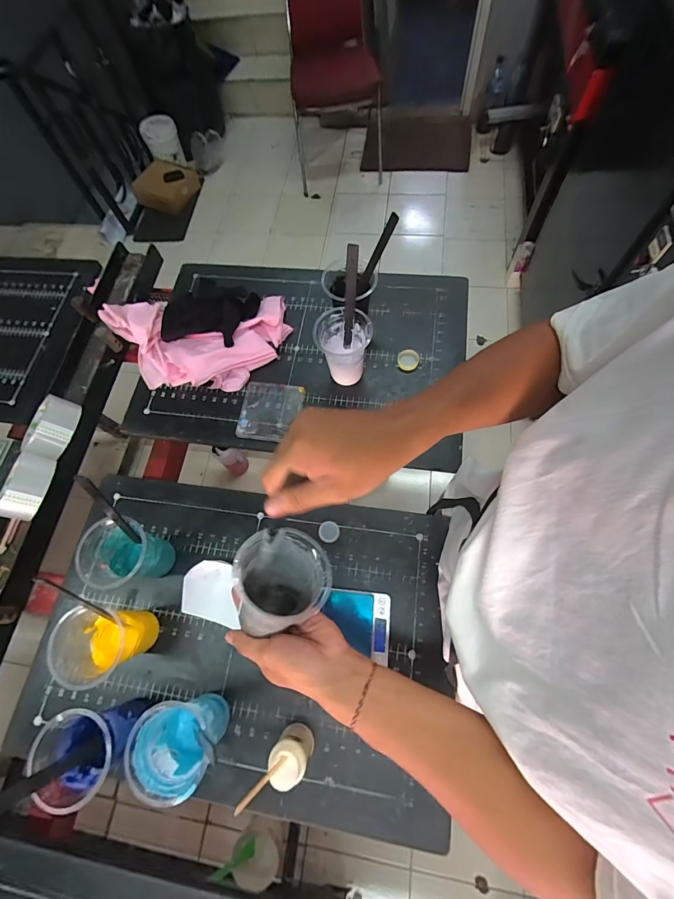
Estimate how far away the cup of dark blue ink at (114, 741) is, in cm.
44.9
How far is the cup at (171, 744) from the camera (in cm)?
44.8
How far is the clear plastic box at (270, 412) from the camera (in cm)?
65.9
